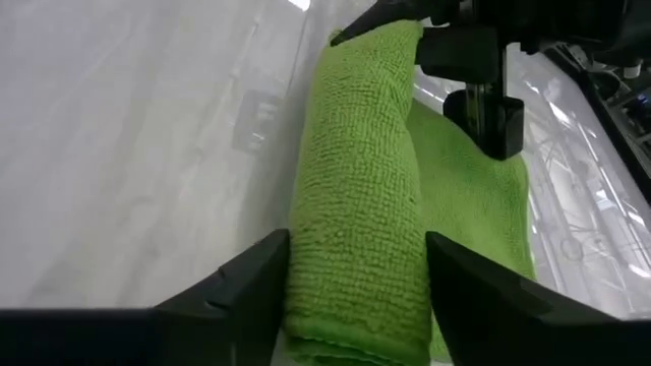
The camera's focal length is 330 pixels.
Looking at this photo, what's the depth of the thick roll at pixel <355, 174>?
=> Roughly 10.4 centimetres from the viewpoint.
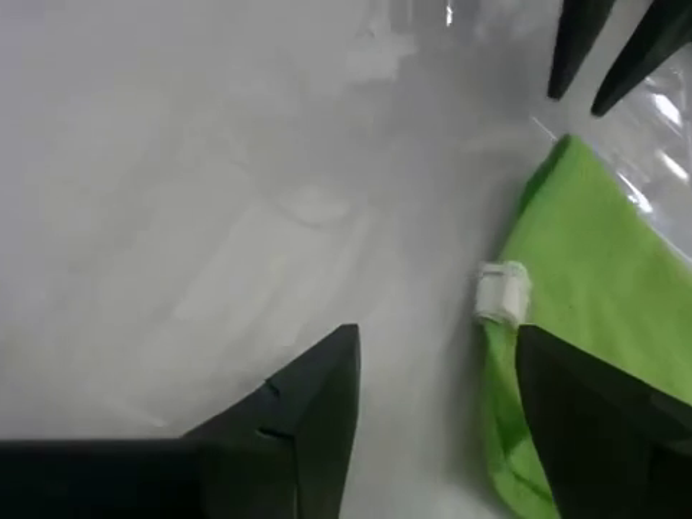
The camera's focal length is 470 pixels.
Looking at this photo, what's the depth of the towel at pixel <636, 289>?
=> Roughly 19.5 centimetres from the viewpoint.
